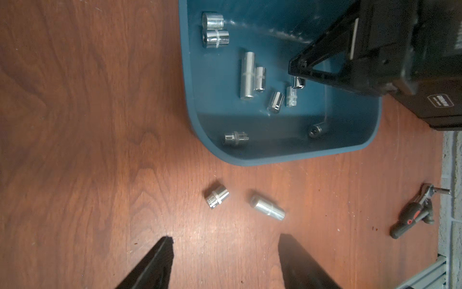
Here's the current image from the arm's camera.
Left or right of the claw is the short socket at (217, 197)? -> left
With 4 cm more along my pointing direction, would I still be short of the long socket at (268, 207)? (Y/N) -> Y
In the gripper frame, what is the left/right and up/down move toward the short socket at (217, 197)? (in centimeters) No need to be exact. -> left by 1 cm and down by 4 cm
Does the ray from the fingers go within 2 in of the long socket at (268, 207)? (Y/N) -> N
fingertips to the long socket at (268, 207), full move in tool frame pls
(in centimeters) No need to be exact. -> right by 5 cm, down by 7 cm and forward by 9 cm
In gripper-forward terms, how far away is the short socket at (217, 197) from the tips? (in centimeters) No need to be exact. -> 7 cm
